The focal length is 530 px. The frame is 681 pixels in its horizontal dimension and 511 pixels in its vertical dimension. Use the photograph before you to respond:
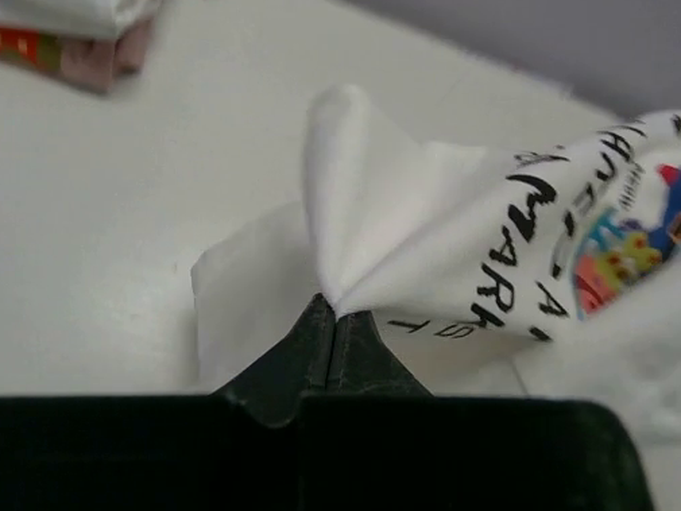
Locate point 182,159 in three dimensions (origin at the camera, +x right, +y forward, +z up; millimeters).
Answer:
(-142, 481, 86)

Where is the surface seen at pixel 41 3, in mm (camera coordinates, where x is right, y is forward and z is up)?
(-227, 404, 192)

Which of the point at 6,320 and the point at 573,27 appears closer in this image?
the point at 6,320

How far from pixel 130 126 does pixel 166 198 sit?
0.077m

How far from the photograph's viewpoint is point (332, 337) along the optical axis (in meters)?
0.110

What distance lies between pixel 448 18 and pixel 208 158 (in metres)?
0.345

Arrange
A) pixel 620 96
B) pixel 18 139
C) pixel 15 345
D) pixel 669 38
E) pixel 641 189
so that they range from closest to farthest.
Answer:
pixel 641 189
pixel 15 345
pixel 18 139
pixel 669 38
pixel 620 96

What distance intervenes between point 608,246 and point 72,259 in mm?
392

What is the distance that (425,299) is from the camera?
15.0 cm

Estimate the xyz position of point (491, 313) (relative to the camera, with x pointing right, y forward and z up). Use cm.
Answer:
(4.7, 16.3, -1.8)

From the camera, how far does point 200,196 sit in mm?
474

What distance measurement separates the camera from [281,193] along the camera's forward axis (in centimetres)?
49.8

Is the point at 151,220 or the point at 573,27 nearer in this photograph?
the point at 151,220

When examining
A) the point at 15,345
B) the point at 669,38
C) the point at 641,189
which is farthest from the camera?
the point at 669,38

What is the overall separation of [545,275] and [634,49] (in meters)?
0.578

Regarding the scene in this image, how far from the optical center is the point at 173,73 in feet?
1.661

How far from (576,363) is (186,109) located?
16.57 inches

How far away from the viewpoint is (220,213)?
18.68 inches

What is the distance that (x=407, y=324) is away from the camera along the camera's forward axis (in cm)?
15.9

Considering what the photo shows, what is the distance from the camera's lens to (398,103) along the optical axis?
1.887ft

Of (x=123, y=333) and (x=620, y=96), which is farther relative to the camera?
(x=620, y=96)

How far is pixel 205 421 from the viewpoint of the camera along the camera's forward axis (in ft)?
0.130

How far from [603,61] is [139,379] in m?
0.626
